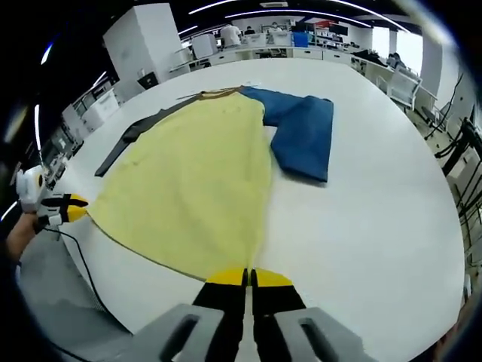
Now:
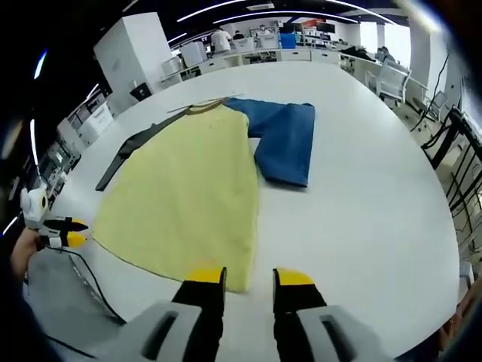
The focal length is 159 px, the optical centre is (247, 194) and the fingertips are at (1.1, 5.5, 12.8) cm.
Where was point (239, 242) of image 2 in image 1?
[246, 232]
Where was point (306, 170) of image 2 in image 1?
[326, 164]
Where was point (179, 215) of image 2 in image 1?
[184, 202]
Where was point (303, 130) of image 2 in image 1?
[322, 124]
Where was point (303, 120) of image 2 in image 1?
[322, 113]
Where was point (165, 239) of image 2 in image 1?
[166, 226]
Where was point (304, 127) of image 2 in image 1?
[323, 120]
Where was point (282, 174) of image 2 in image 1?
[300, 165]
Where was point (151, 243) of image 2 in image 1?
[150, 230]
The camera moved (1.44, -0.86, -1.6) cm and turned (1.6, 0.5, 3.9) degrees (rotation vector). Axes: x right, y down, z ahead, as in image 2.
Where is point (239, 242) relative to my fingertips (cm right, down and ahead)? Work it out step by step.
In image 1: (246, 232)
Lens distortion: small
Corrected for the turn = (246, 232) rotated by (-1.6, -0.5, -3.9) degrees = (247, 237)
Shift in x = 247 − 239 = 8 px, too small to triangulate
Depth by eye ≈ 16.3 cm
Right of the camera ≈ -0.9 cm
Down from the camera ≈ 5.1 cm
Offset = (right, down, depth) − fingertips = (-0.9, 5.1, 16.3) − (1.1, 5.5, 12.8) = (-2.0, -0.4, 3.5) cm
If I closed now, would that point be between the fingertips? no
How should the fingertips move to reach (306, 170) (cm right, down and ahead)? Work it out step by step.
In image 1: (326, 164)
Lens distortion: too large to triangulate
Depth by eye ≈ 19.9 cm
Right of the camera ≈ 7.8 cm
Down from the camera ≈ -3.2 cm
Offset = (right, down, depth) − fingertips = (7.8, -3.2, 19.9) − (1.1, 5.5, 12.8) = (6.7, -8.7, 7.1) cm
If I closed now, would that point be between the fingertips? no
